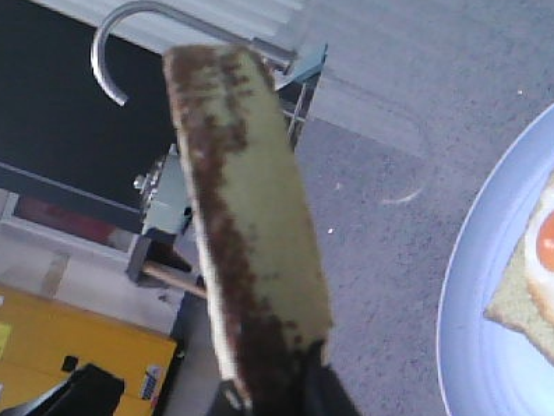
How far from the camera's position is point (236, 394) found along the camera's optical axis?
0.100 metres

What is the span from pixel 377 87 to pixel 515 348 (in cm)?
48.4

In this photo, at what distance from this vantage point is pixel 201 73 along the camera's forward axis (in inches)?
4.82

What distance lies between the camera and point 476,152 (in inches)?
21.74

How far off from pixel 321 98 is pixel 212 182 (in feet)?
3.214

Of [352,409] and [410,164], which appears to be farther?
[410,164]

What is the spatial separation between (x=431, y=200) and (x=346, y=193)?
0.214 m

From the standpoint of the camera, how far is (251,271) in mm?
105

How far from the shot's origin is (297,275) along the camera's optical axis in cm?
10.8

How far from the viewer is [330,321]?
11.1 centimetres

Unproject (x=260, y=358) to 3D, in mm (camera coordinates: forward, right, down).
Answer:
(103, -3, 23)

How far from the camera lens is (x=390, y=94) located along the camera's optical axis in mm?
785

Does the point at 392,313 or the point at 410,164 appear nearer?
the point at 392,313

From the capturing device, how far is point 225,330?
4.08 inches

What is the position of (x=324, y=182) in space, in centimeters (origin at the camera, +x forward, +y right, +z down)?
(90.0, 6.2, -3.4)

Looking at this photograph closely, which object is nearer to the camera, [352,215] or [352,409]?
[352,409]

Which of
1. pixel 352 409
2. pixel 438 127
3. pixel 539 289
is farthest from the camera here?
pixel 438 127

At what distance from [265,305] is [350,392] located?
0.530 metres

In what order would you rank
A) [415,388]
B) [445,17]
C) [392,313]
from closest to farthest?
[415,388], [392,313], [445,17]

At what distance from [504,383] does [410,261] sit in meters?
0.194

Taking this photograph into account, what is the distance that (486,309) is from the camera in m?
0.419

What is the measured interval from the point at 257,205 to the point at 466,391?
0.348 m

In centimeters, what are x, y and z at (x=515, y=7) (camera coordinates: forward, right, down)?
(57.8, 19.5, -16.4)
